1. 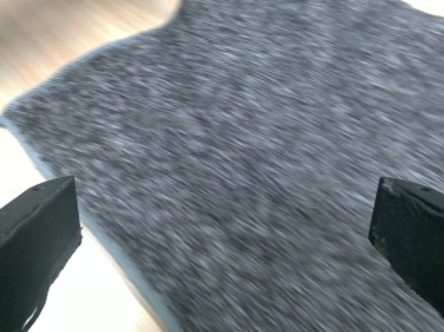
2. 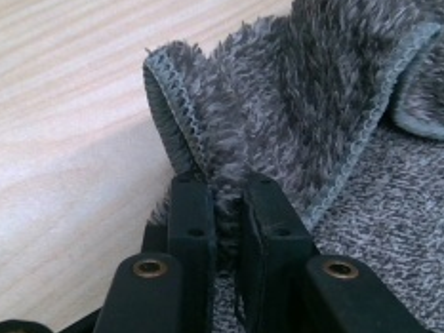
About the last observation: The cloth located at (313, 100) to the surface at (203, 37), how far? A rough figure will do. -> 6cm
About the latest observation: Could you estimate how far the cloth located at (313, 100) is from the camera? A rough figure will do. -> 14cm
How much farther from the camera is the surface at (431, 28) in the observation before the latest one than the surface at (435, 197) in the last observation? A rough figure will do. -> 7cm
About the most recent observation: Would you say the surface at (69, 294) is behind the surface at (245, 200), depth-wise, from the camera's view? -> Yes
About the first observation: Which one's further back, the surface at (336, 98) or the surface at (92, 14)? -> The surface at (92, 14)
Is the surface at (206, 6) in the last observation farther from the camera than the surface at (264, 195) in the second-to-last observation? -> Yes
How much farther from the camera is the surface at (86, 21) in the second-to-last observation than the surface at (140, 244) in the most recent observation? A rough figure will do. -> 8cm
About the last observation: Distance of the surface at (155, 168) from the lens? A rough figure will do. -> 15cm
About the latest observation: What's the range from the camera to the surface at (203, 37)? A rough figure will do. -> 18cm
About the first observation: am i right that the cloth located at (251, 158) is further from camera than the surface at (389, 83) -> No
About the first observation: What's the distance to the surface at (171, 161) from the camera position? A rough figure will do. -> 17cm
